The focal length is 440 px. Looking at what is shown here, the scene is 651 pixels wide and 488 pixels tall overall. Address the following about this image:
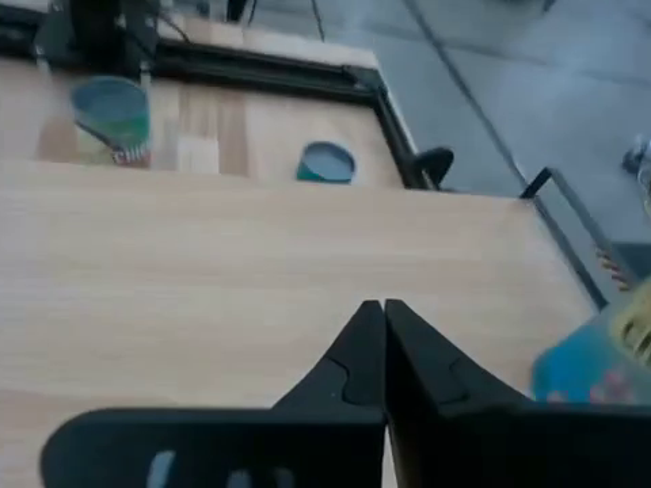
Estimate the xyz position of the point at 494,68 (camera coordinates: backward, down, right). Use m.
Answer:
(-2.963, -1.202, 1.155)

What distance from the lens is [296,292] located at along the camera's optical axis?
0.227 meters

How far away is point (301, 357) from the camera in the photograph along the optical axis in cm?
20.6

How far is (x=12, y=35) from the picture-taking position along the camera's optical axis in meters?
0.505

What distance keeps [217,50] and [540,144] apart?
7.717ft

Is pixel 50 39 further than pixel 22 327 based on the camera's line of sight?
Yes

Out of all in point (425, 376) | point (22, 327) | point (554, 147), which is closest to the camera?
point (425, 376)

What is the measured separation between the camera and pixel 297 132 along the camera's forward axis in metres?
0.564

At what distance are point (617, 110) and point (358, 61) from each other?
3.154 metres

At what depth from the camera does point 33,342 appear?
7.03 inches

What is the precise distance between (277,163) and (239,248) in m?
0.299

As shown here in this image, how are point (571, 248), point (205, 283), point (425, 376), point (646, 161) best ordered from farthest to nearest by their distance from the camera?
point (646, 161) → point (571, 248) → point (205, 283) → point (425, 376)

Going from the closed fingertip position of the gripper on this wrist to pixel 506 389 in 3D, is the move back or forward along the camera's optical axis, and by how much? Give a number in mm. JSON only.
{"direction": "back", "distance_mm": 46}

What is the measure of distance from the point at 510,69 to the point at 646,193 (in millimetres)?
1206

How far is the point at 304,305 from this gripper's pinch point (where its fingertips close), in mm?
118

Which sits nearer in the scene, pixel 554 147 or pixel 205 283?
pixel 205 283

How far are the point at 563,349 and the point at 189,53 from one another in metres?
0.567

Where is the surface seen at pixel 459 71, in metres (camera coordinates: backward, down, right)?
(-2.794, -1.113, 0.859)

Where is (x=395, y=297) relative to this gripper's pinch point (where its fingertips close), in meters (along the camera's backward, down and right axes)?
(-0.134, 0.011, 0.026)

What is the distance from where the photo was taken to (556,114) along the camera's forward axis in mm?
2767

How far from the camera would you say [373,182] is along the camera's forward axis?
0.542 metres

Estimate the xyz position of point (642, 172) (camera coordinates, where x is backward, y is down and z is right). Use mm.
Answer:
(-2610, -435, 1933)

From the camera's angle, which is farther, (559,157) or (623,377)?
(559,157)

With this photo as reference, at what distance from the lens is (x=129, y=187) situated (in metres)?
0.240

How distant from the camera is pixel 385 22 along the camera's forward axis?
296.5cm

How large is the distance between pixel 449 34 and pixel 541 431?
11.665 feet

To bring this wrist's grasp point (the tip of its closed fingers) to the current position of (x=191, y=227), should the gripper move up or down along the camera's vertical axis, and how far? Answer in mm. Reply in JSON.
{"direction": "up", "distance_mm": 28}
